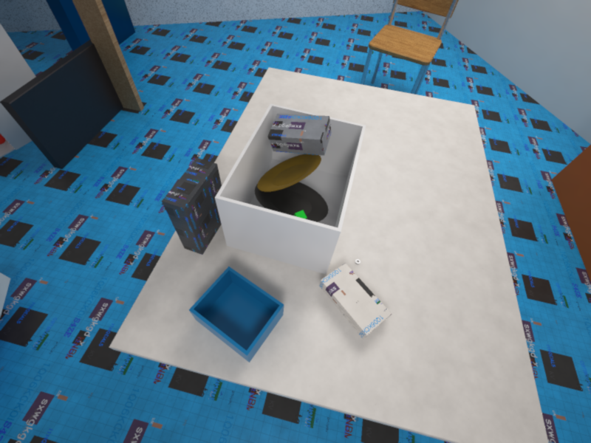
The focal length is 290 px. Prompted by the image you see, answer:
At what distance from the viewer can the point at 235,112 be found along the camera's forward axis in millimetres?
2240

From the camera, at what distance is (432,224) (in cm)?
95.8

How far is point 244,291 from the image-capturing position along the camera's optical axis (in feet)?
2.57

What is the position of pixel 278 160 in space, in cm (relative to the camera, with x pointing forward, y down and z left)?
(107.8, -22.3, 6.4)

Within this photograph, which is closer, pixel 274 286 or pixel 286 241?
pixel 286 241

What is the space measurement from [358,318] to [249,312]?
10.83 inches

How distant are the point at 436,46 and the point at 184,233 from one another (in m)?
2.23

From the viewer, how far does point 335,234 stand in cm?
66.5

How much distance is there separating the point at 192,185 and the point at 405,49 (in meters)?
1.99

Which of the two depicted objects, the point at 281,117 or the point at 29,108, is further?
the point at 29,108

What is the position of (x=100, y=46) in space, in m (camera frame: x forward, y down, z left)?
(1.828, -1.086, 1.214)

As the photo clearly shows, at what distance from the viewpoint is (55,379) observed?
1171 mm

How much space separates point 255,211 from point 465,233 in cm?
69.4

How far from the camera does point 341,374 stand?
2.248ft

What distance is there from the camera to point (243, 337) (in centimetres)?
71.7

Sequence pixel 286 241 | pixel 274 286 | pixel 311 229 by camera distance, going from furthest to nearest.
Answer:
1. pixel 274 286
2. pixel 286 241
3. pixel 311 229

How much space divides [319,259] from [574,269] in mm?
1707

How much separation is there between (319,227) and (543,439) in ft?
2.19

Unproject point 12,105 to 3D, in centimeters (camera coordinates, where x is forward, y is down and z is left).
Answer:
(145.5, -57.2, 139.8)

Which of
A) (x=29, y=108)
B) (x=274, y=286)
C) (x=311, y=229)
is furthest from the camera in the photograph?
(x=29, y=108)

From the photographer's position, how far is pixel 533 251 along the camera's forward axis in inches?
65.91

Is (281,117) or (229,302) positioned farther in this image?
(281,117)

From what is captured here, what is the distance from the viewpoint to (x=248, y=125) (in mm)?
1190
